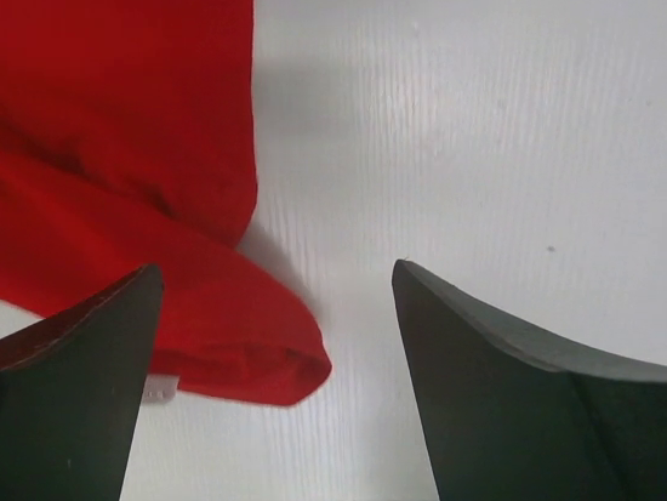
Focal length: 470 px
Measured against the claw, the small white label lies left.
